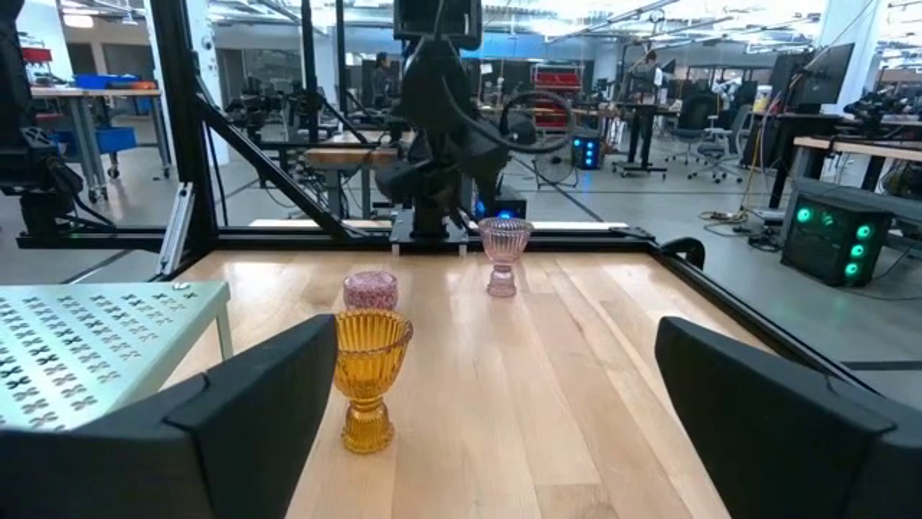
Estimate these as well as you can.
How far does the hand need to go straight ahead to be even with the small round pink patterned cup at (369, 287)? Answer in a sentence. It's 382 mm.
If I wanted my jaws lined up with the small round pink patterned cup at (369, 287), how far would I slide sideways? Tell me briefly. 111 mm to the left or so.
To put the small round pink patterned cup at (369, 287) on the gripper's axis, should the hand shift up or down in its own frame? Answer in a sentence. Shift down.
